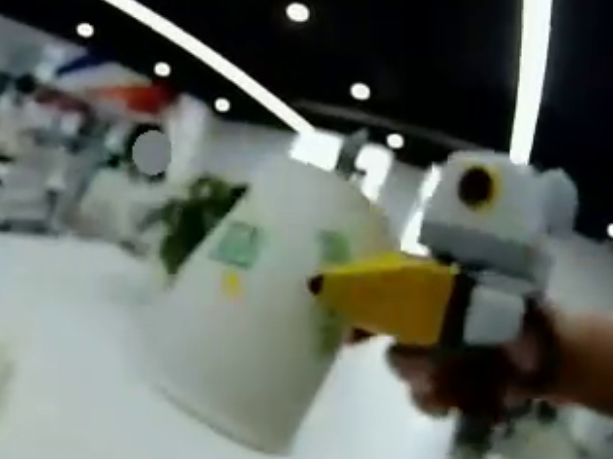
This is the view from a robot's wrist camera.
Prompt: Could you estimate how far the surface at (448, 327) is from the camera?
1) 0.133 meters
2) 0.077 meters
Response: 1

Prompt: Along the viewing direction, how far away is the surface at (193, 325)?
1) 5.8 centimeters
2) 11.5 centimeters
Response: 2

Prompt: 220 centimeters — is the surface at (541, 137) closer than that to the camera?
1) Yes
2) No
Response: 2

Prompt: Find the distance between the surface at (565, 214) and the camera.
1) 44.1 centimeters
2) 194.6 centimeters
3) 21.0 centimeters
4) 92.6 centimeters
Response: 3

